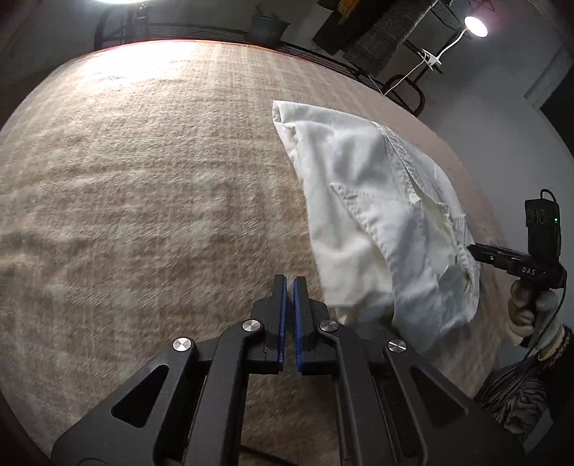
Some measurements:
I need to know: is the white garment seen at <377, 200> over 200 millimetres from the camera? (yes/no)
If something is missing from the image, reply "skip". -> No.
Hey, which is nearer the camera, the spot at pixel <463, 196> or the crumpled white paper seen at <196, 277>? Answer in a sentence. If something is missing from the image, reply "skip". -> skip
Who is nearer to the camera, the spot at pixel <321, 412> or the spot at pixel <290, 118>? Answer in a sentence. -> In the comparison between the spot at pixel <321, 412> and the spot at pixel <290, 118>, the closer to the camera is the spot at pixel <321, 412>.
